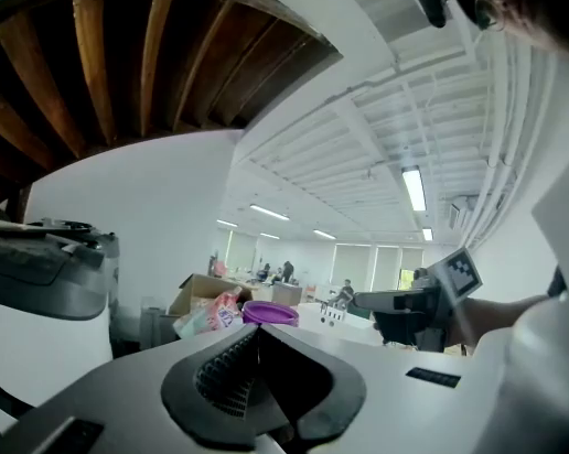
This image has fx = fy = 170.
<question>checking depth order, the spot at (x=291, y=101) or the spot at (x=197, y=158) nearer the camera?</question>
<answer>The spot at (x=291, y=101)</answer>
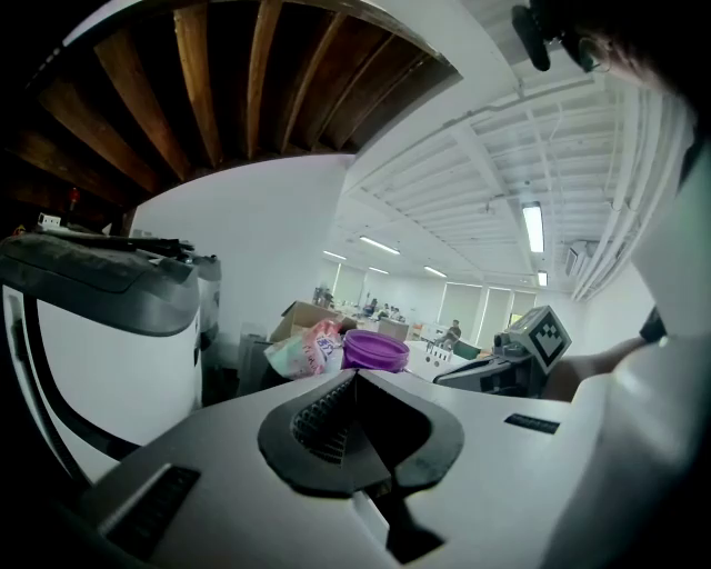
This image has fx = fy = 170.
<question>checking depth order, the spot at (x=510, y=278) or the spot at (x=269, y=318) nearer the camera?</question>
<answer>The spot at (x=269, y=318)</answer>
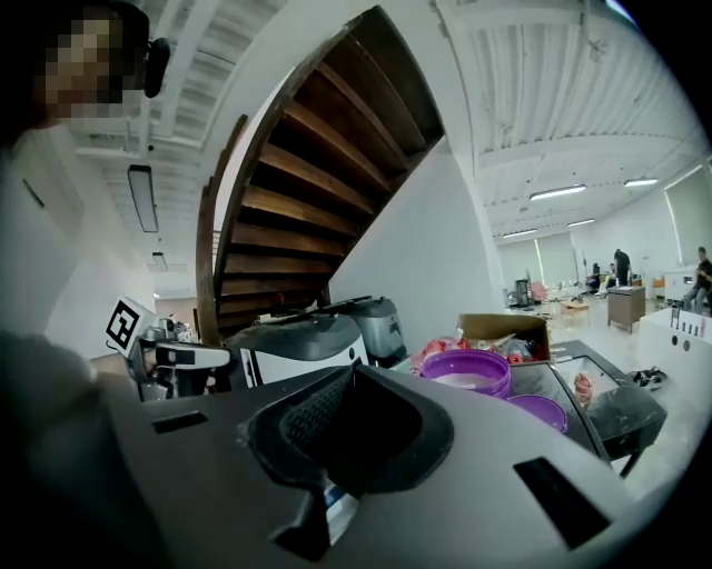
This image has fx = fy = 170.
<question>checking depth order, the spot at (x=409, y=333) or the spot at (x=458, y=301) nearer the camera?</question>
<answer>The spot at (x=458, y=301)</answer>
